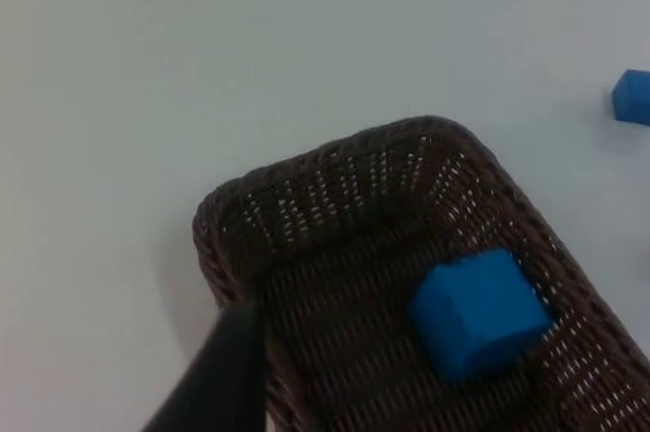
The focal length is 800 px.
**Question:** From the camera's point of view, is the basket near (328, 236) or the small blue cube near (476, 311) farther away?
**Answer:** The basket is farther.

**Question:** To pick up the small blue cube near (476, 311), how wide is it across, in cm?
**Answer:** I'd estimate 7.2 cm.

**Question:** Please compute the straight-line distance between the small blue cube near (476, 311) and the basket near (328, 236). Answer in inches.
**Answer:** About 4.6 in apart.

